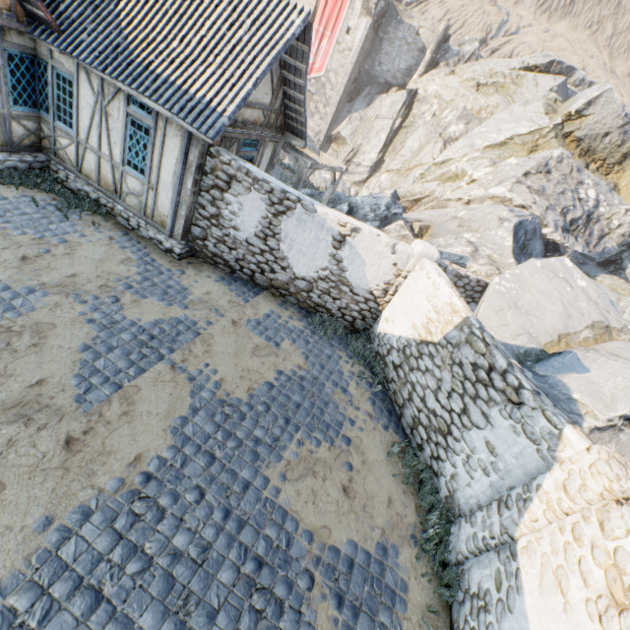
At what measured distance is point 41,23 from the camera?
23.4 feet

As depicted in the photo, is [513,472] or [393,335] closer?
[513,472]

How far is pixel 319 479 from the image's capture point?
18.7 ft

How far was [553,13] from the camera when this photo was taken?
227ft

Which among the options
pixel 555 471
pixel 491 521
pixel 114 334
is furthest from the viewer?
pixel 114 334

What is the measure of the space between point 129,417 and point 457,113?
32.7 metres

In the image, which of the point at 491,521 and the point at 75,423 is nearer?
the point at 75,423

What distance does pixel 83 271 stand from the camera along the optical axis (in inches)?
277

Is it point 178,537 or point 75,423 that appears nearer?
point 178,537

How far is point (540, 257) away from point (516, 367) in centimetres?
1239

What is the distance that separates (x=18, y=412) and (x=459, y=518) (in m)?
7.51

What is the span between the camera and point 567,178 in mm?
15875

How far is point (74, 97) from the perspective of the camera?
8.02m

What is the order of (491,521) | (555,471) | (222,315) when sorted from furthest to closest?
1. (222,315)
2. (491,521)
3. (555,471)

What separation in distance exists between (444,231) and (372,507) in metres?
11.9

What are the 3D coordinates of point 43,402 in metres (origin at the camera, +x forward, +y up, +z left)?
(4.77, -1.32, 4.10)

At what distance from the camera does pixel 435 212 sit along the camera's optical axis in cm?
1566

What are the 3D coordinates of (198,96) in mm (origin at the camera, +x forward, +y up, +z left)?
(6801, 4707, 2518)

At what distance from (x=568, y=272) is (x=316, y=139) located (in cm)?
3528

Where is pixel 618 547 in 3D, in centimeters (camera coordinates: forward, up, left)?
(347, -256, -334)

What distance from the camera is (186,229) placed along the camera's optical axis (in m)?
8.73

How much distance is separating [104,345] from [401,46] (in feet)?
138

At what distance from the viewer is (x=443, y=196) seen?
55.0ft
